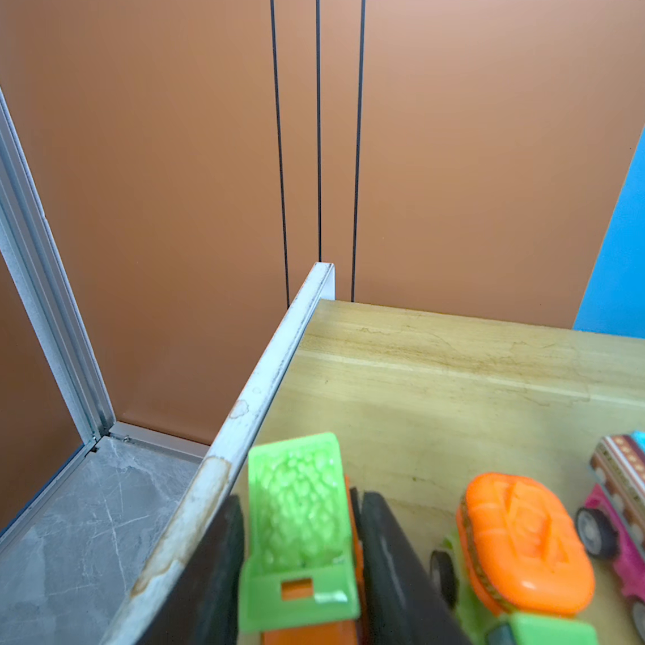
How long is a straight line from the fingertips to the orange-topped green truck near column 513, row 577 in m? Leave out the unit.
0.049
